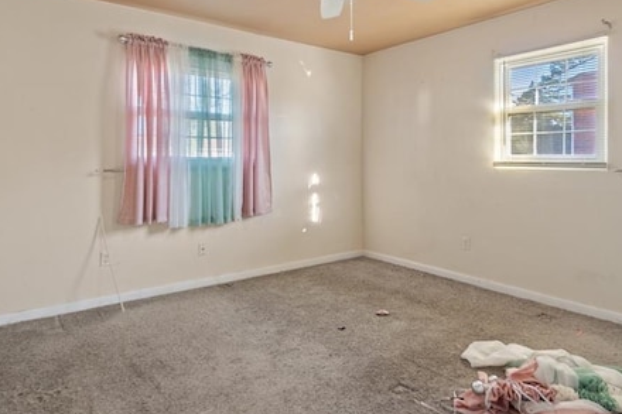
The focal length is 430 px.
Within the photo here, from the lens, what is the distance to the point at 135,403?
238 centimetres

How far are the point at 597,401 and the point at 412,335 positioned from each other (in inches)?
47.6

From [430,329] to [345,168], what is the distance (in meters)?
2.63

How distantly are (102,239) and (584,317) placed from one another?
3.99 metres

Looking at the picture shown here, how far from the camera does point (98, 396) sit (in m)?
2.46

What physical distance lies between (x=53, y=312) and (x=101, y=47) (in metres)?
2.20

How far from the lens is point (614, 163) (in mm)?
3073

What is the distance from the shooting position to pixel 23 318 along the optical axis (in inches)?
141

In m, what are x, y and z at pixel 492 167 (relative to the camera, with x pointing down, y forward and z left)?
(-0.38, 3.96, -1.74)

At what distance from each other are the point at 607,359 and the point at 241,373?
2.22 m

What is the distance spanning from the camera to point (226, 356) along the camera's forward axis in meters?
2.86

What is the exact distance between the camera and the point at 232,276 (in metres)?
4.58

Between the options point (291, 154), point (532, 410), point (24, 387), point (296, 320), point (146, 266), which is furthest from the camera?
point (291, 154)

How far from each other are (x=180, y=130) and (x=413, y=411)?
3.05 metres

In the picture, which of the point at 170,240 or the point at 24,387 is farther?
the point at 170,240

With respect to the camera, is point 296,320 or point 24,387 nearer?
point 24,387

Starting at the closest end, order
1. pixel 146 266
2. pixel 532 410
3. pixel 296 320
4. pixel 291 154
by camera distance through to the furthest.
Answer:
pixel 532 410
pixel 296 320
pixel 146 266
pixel 291 154

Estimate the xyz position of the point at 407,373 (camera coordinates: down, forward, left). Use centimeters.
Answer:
(96, 255, -57)

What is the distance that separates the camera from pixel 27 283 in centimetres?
361

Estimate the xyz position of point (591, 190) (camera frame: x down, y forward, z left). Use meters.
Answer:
(-0.13, 3.23, -2.22)

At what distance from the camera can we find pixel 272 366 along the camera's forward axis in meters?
2.71

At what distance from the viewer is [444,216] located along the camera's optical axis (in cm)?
447

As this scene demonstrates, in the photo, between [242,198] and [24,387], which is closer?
[24,387]
